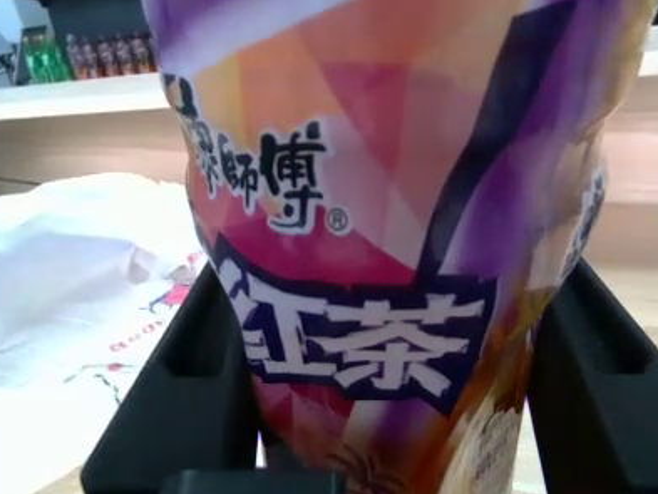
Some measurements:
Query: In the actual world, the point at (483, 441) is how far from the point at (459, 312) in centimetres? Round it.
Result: 3 centimeters
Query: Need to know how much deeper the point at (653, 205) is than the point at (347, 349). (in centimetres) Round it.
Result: 48 centimeters
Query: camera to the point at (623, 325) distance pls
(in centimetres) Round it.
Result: 9 centimeters
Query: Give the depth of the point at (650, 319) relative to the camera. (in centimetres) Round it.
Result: 40 centimeters
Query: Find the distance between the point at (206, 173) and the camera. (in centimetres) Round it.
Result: 7 centimeters
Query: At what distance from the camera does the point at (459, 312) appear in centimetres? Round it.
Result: 7 centimeters
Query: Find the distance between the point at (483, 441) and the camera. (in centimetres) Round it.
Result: 9 centimeters
